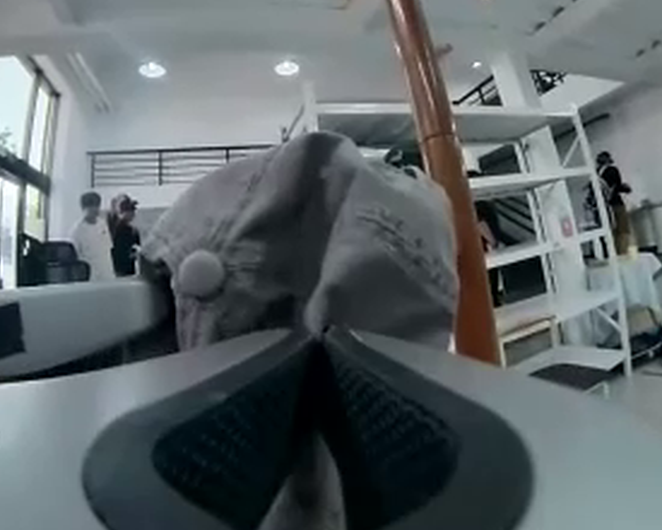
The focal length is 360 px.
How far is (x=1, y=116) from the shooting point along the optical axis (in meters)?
3.683

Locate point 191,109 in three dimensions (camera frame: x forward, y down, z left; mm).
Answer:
(5120, -2347, 2238)

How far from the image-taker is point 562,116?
2.119 m

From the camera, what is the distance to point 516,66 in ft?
8.443

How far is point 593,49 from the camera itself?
9.596 ft

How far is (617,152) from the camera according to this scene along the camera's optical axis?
4256 mm

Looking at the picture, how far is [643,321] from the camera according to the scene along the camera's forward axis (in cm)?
242.0

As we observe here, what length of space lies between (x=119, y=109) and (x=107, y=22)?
14.330 feet

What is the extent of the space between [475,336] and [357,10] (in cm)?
257.6

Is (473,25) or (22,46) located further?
(473,25)

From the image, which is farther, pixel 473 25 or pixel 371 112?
pixel 473 25

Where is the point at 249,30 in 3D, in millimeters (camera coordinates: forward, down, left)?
(2042, -1537, 565)

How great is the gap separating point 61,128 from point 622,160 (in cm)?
894.0

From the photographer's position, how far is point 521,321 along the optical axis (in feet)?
6.389

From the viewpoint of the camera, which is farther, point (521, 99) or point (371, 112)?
point (521, 99)

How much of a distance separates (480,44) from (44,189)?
661.1 cm

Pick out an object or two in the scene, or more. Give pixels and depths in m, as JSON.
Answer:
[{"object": "coat rack", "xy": [410, 63], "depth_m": 0.270}]

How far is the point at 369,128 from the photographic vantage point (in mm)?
1841
